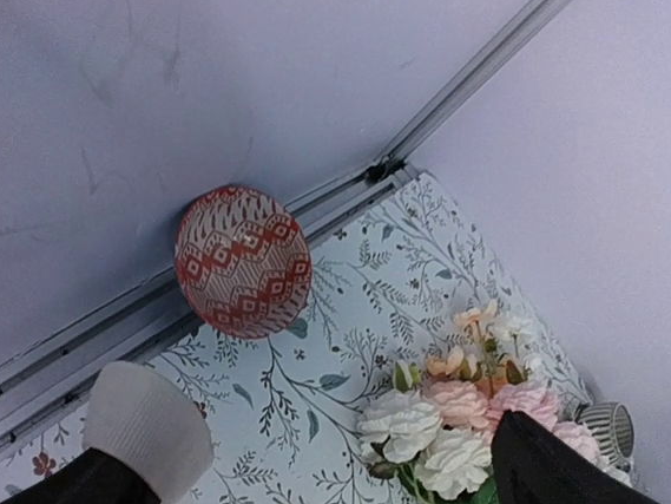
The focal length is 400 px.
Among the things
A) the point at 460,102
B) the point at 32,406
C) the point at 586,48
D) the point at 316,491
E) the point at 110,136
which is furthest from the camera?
the point at 460,102

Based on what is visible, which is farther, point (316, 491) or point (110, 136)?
point (316, 491)

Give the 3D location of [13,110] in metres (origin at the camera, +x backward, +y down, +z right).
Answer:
(-0.101, -0.047, -0.110)

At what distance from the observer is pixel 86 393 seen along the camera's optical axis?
0.795 ft

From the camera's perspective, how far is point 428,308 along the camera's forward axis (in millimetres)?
452

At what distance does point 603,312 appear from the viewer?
0.51 metres

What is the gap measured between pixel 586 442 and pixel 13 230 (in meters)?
0.47

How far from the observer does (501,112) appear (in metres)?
0.49

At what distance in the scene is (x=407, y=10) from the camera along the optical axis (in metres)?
0.24

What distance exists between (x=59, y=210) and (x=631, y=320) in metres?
0.68

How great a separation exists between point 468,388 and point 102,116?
0.36 metres

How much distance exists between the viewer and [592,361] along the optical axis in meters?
0.56

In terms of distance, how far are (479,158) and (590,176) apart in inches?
6.36

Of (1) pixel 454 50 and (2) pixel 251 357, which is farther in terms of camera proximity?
(1) pixel 454 50

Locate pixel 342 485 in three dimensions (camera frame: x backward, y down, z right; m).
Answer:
(-0.300, 0.197, 0.007)

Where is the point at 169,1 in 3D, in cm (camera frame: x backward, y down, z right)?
(-11.4, -8.7, -5.8)

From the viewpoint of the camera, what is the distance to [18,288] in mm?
187

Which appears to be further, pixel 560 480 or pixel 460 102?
pixel 460 102

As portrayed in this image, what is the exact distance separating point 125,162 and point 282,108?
0.370 ft

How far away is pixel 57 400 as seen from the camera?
231mm

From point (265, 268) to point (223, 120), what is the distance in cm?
16.0

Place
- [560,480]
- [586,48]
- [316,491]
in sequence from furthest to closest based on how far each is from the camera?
[586,48], [316,491], [560,480]

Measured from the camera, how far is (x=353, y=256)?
1.402 feet
